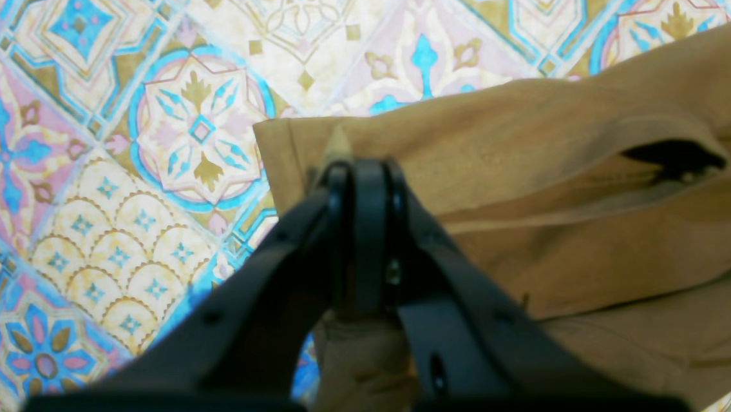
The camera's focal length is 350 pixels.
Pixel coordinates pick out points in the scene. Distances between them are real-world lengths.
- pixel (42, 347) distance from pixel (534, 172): 309mm.
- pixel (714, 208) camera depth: 159mm.
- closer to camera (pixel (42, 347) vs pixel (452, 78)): Pixel (452, 78).
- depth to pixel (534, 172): 163mm.
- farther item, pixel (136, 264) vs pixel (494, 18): Pixel (136, 264).
